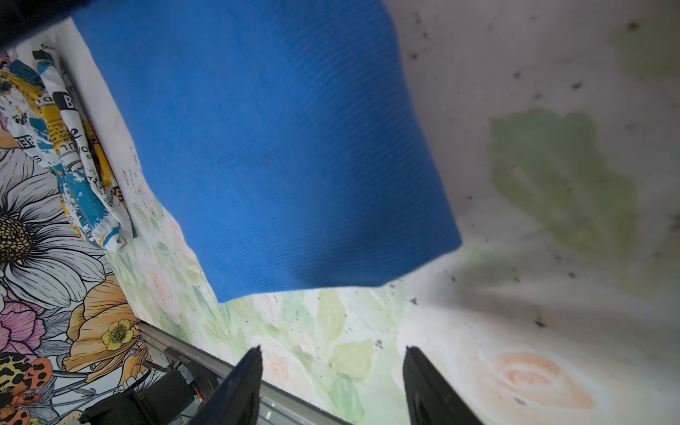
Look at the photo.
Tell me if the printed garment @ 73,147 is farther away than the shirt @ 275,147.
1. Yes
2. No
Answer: 1.
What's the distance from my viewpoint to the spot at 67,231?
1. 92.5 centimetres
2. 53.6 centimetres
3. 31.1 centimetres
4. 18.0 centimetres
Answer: 2.
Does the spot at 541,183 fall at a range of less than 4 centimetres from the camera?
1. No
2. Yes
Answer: 1.
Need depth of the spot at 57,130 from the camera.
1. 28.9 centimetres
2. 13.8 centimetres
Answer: 1.
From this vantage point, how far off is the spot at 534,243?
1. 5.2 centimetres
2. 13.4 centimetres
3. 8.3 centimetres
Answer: 3.
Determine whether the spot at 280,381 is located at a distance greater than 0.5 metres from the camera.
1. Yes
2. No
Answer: 2.
